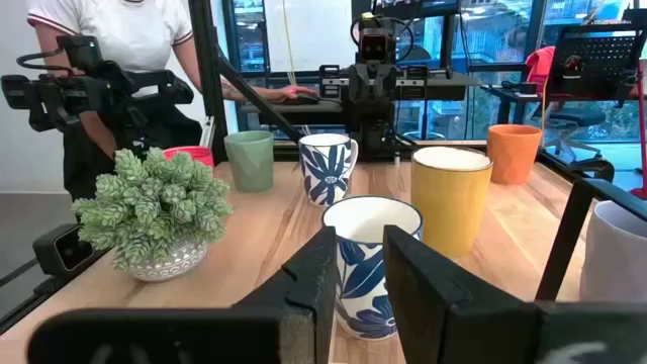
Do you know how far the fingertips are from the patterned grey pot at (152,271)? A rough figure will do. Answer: The gap from the gripper tips to the patterned grey pot at (152,271) is around 32 centimeters.
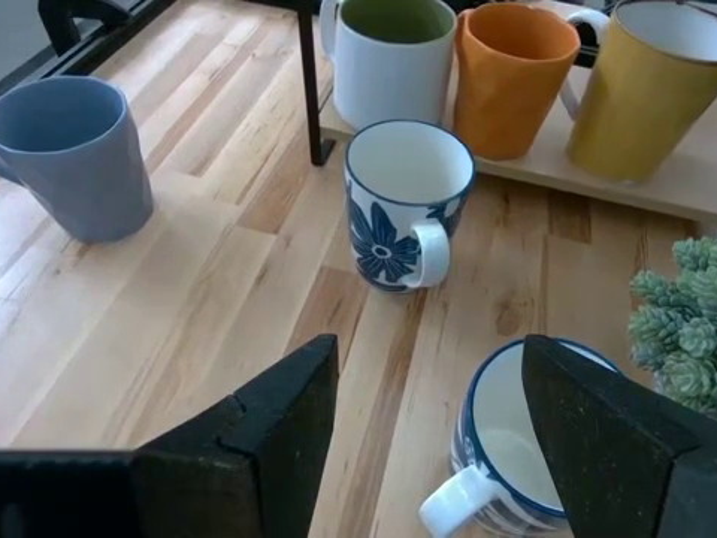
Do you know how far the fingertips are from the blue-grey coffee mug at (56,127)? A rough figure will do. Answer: The gap from the gripper tips to the blue-grey coffee mug at (56,127) is around 39 centimeters.
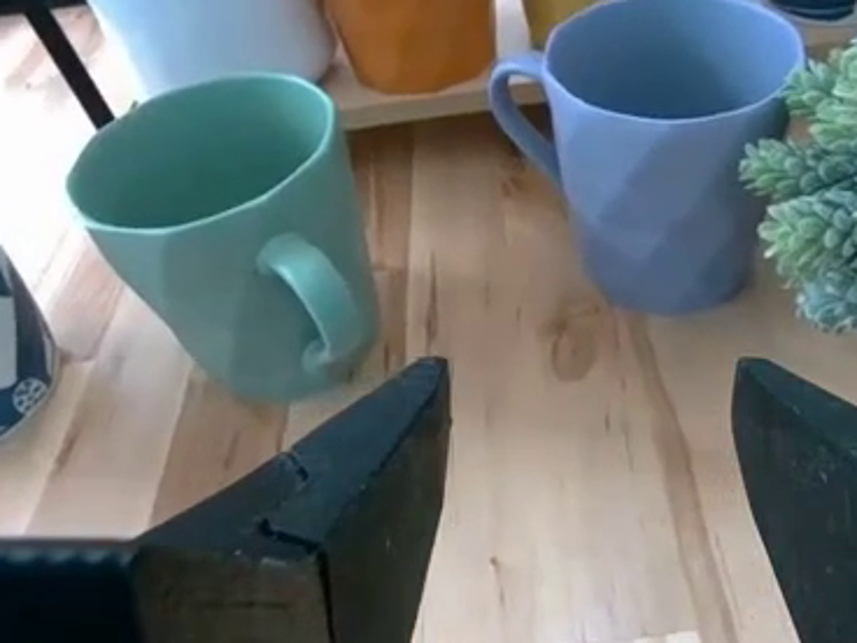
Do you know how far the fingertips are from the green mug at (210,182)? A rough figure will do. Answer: The gap from the gripper tips to the green mug at (210,182) is around 23 centimeters.
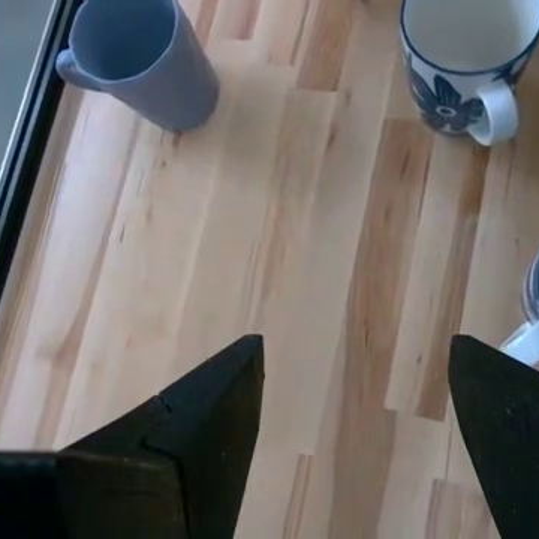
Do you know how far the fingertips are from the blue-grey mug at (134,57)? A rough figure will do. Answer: The gap from the gripper tips to the blue-grey mug at (134,57) is around 39 centimeters.
